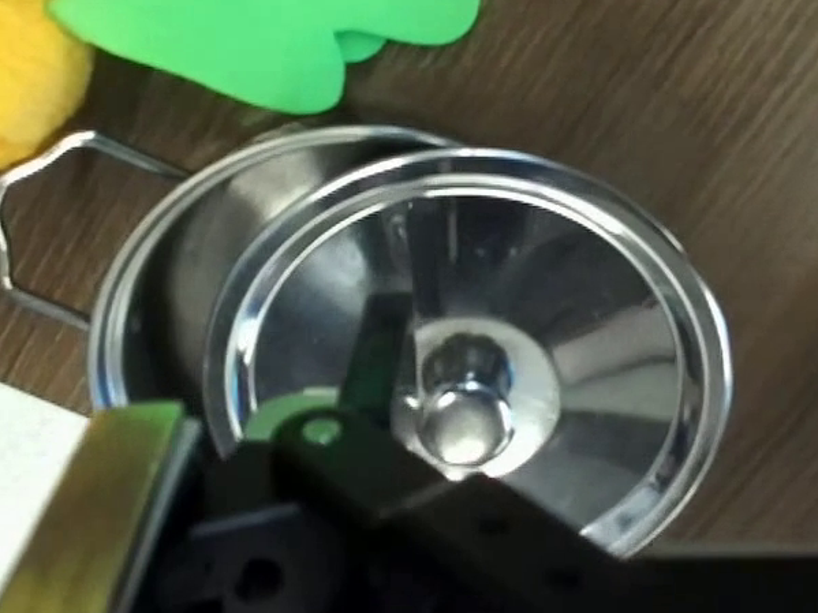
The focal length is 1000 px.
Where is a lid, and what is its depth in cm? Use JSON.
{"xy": [589, 295], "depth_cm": 17.8}
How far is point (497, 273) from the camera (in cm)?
17.7
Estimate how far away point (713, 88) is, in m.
0.21
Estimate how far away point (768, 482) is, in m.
0.25
